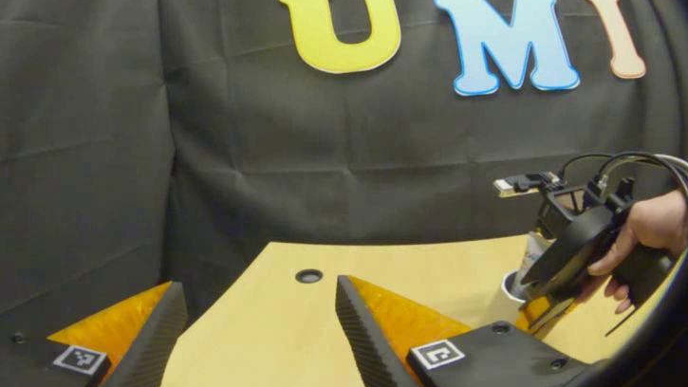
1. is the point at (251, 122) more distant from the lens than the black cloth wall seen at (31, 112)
Yep
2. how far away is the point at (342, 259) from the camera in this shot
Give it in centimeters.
79.8
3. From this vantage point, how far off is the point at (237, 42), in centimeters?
90.6
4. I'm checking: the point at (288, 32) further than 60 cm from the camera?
Yep
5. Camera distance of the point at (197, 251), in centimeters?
116.9
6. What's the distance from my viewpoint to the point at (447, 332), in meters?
0.102
